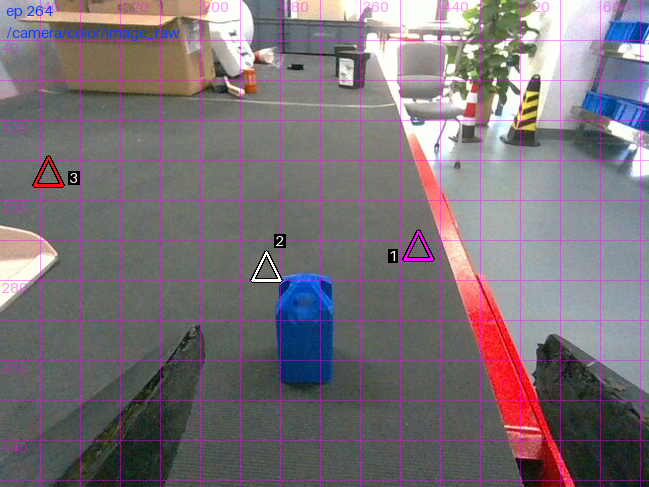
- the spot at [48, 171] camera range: 0.781 m
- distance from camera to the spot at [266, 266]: 0.514 m
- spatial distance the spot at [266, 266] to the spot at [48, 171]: 0.564 m
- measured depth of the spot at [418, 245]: 0.575 m
